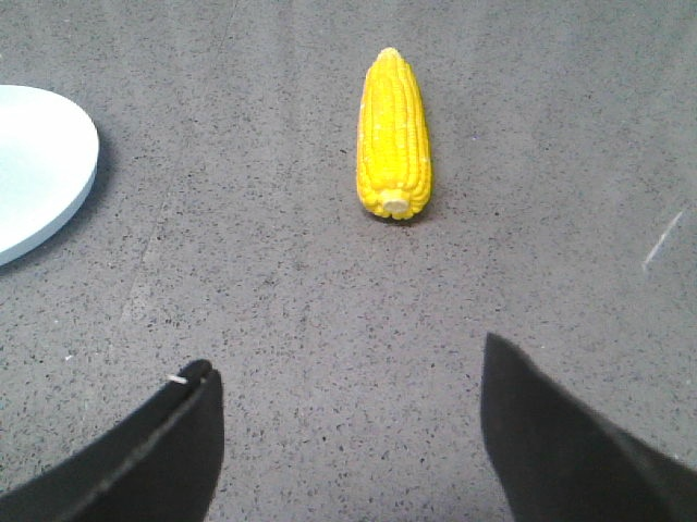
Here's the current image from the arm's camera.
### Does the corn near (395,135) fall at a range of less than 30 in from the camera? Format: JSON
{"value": true}

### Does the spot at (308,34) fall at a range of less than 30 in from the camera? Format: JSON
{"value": true}

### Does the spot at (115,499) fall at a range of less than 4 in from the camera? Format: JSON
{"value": true}

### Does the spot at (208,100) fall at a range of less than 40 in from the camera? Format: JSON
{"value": true}

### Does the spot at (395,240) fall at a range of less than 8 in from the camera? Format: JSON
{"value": false}

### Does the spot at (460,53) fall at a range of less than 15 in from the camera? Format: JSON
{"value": false}

